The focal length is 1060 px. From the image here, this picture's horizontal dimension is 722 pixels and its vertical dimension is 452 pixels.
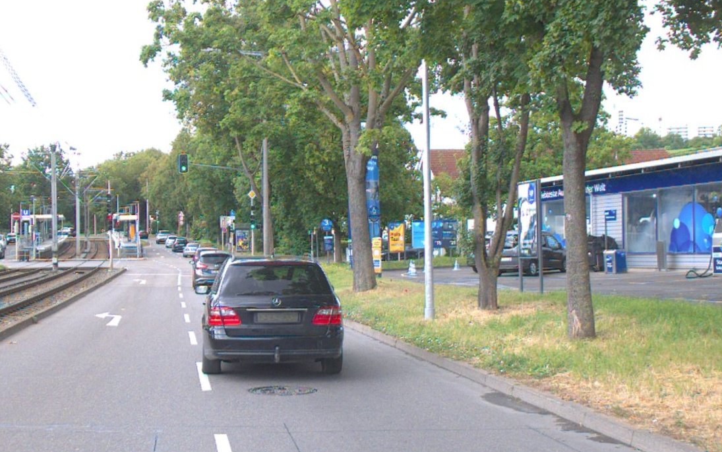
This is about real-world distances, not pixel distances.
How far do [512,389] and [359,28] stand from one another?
5.59 m

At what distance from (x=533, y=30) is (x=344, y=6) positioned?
3.61 meters

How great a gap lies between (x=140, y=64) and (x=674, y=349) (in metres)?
22.5

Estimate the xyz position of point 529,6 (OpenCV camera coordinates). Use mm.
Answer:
(1745, -2183, 11325)

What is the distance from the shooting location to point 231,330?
1229 centimetres

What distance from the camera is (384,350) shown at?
1698cm

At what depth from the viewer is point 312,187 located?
207 feet

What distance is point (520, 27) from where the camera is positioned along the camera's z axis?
13892 mm

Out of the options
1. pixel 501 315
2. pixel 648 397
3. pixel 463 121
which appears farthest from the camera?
pixel 463 121

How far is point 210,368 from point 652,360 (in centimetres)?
516

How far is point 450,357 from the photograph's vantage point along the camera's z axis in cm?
1454

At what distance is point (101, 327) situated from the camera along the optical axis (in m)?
21.3

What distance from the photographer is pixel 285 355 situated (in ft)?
39.8

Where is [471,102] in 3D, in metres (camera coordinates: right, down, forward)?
(2.03, -2.18, 19.97)

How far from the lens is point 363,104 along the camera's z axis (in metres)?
33.4

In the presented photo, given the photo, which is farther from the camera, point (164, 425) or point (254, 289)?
point (254, 289)

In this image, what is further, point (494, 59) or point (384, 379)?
point (494, 59)

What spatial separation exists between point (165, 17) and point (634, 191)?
25.8 m

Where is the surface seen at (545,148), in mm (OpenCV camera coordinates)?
(11100, -4473, 65454)

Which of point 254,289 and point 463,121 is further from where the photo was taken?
point 463,121

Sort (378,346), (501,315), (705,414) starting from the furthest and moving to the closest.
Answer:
(501,315), (378,346), (705,414)

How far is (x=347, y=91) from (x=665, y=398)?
20.1 meters

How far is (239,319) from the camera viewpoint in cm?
1233
